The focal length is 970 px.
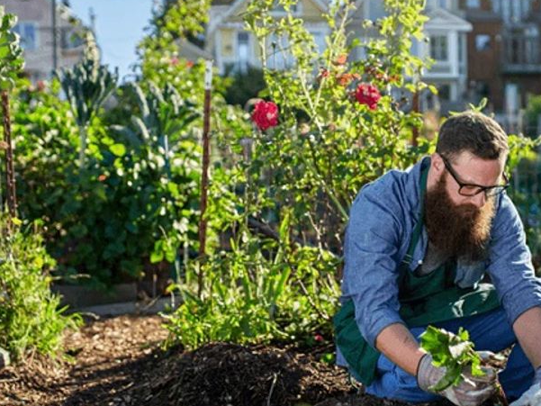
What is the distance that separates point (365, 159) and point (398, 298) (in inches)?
57.1

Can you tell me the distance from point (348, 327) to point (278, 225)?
212 centimetres

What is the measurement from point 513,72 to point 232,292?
38852 millimetres

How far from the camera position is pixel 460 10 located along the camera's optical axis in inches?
1657

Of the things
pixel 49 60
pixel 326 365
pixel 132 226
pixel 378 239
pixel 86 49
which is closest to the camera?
pixel 378 239

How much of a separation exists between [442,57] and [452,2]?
2.33 meters

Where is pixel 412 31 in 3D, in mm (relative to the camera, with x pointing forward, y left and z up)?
(4892, -717, 862)

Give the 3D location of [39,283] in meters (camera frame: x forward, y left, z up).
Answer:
(5.09, 1.19, -0.41)

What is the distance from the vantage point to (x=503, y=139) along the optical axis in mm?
2908

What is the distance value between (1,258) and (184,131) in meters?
2.42

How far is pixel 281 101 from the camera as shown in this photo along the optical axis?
474 centimetres

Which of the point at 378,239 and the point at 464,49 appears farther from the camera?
the point at 464,49

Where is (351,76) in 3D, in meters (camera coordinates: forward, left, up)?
(4.73, -0.39, 0.62)

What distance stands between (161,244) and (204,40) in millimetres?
36115

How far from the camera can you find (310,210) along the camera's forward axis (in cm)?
488

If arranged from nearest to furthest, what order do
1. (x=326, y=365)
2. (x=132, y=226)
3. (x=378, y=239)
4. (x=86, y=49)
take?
(x=378, y=239), (x=326, y=365), (x=132, y=226), (x=86, y=49)

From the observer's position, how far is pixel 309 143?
4.57 meters

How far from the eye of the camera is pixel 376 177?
465 cm

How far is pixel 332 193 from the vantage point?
4.58m

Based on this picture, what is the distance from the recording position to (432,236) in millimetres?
3086

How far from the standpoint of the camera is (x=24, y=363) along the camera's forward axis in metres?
4.76

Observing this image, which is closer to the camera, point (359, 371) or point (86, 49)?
point (359, 371)

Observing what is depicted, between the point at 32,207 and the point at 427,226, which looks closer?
the point at 427,226
